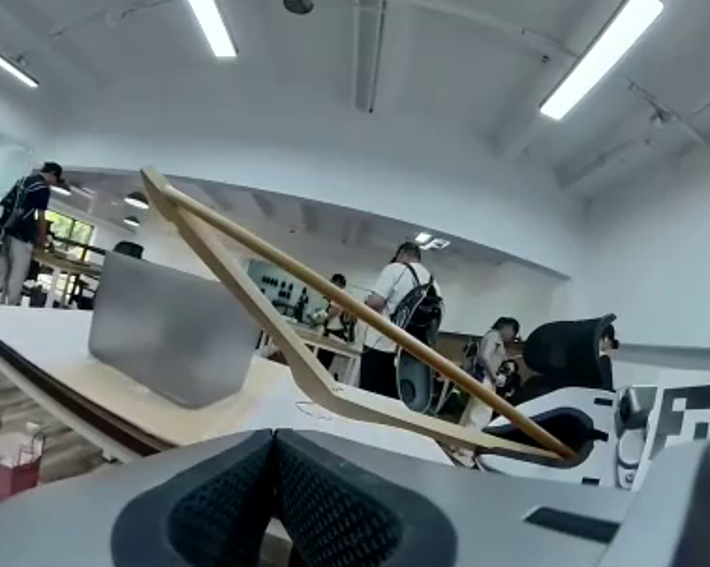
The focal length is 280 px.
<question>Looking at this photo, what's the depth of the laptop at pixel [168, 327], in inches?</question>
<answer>19.5 inches</answer>
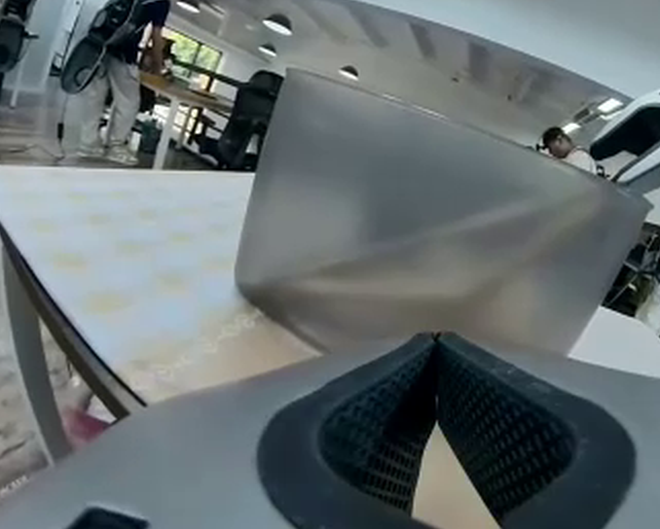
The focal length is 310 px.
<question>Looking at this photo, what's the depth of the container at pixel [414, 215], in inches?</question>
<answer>9.3 inches</answer>
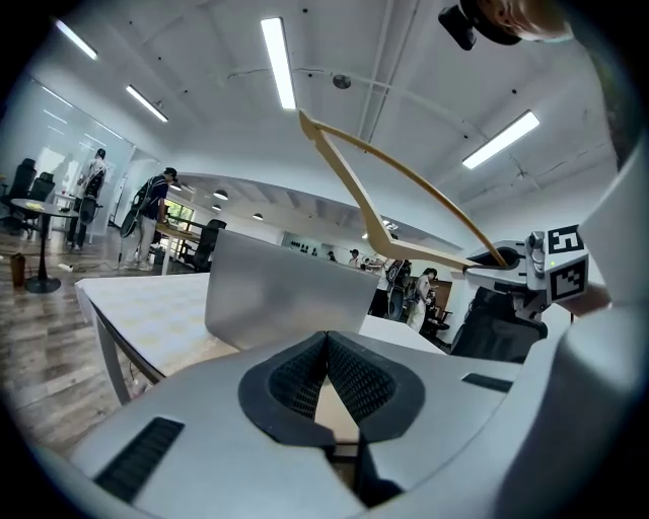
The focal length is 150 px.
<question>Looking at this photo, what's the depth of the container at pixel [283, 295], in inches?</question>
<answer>11.6 inches</answer>
